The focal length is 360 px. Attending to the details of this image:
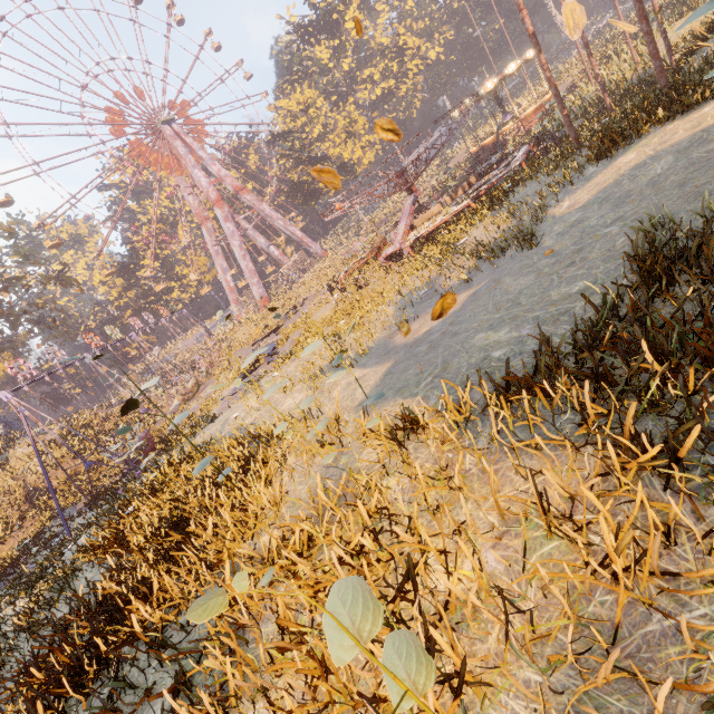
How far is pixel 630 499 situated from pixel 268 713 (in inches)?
109

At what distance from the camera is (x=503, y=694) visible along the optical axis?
1.67 m

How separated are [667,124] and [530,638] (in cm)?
1002

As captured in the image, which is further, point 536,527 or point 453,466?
point 453,466

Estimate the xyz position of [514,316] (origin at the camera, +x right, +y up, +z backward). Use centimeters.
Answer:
(223, 58, -505)

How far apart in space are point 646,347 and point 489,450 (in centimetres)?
140

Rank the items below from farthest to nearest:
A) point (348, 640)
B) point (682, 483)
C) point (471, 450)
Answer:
1. point (471, 450)
2. point (682, 483)
3. point (348, 640)

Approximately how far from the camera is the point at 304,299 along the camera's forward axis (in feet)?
110

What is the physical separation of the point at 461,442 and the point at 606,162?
27.2ft

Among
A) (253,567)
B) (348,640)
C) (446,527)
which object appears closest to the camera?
(348,640)

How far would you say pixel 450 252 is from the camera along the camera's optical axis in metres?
11.4

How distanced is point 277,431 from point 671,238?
494cm

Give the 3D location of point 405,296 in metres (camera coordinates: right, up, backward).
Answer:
(1.42, 1.78, -10.48)

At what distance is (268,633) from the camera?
300cm

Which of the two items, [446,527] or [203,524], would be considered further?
[203,524]

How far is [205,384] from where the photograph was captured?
1115 inches

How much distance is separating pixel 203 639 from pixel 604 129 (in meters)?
13.2

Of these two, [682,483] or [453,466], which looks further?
[453,466]

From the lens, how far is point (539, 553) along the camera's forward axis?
2.22 meters

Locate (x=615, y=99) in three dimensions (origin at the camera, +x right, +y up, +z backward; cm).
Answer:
(1202, 1196, -1661)

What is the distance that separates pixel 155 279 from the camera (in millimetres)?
57000

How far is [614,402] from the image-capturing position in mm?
2680

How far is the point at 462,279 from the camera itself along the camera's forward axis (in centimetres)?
852
